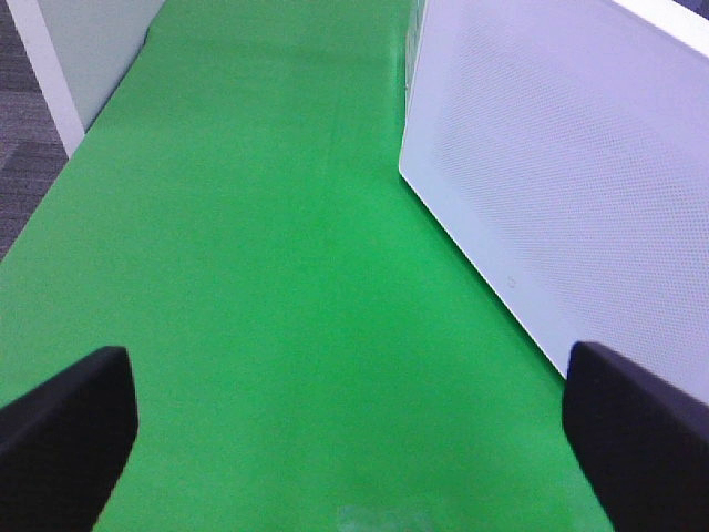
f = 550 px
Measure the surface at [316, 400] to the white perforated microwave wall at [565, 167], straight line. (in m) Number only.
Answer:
0.228
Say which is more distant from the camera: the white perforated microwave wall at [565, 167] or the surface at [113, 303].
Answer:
surface at [113, 303]
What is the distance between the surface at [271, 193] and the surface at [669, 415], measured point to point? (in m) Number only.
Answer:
0.467
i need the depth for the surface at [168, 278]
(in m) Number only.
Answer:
0.458
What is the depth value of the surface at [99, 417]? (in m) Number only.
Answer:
0.104
